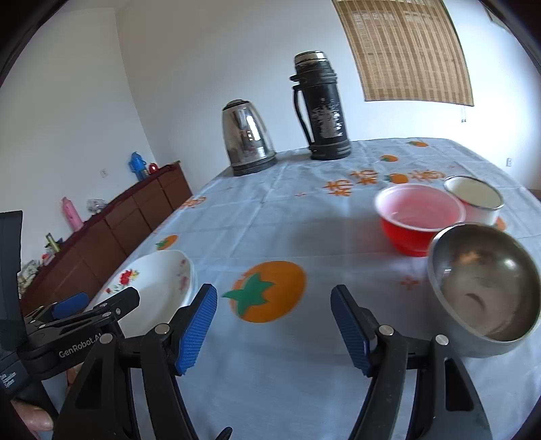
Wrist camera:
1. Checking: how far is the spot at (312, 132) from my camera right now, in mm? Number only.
557
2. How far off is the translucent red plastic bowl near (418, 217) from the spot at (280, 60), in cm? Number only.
187.1
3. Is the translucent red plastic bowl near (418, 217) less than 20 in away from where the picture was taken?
Yes.
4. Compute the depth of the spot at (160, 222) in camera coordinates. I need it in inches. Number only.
81.4
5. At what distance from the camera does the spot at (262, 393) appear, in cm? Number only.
13.1
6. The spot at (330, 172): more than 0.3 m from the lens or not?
Yes.
